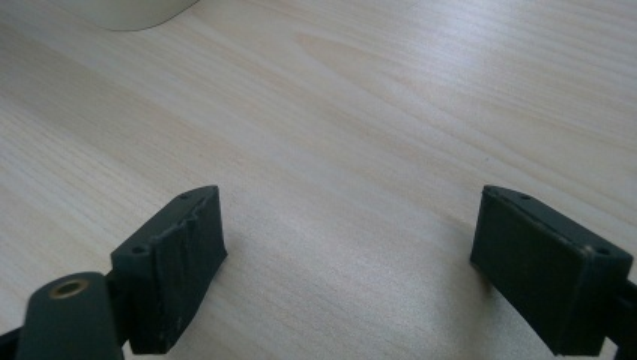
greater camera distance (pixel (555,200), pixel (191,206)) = pixel (555,200)
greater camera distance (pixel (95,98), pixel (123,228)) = pixel (95,98)
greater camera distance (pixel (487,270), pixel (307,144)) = pixel (307,144)
